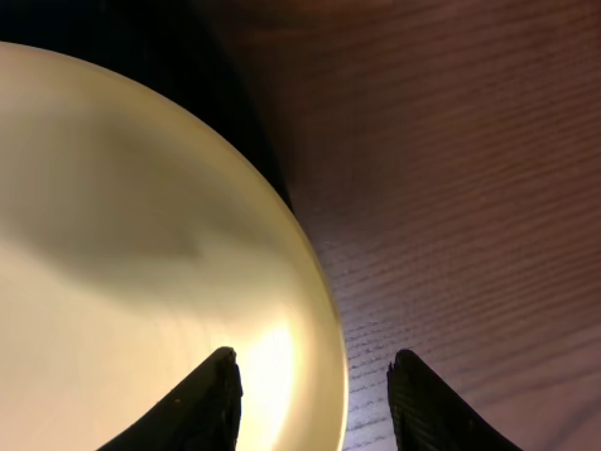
<question>From where this photo was taken, how far away is the spot at pixel x=200, y=246 in cm? A rough figure will do. Don't use digits.</question>
<answer>Twelve centimetres</answer>
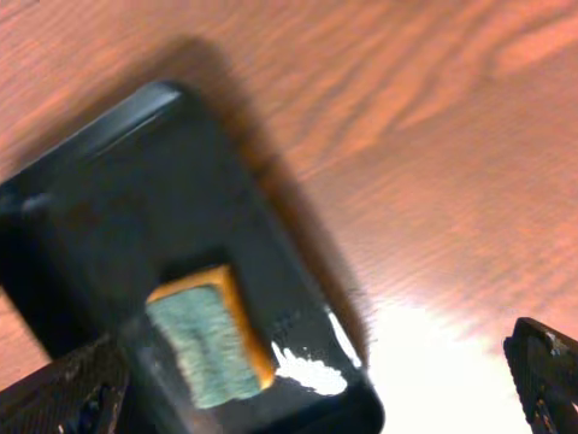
<question>From where this photo was taken, how far away is the spot at pixel x=69, y=363 in cm? A rough figure will do. Don't use digits.</question>
<answer>Eight centimetres</answer>
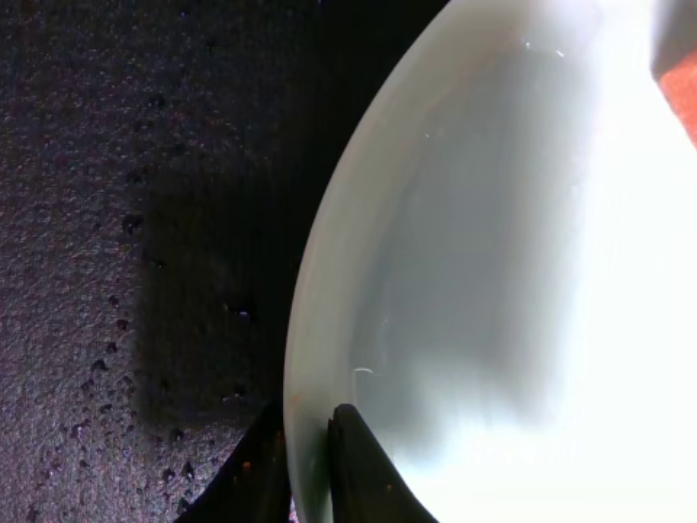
<question>From where this photo was taken, how far away is the spot at pixel x=116, y=461 in cm? A rough figure will do. Don't use digits.</question>
<answer>Ten centimetres</answer>
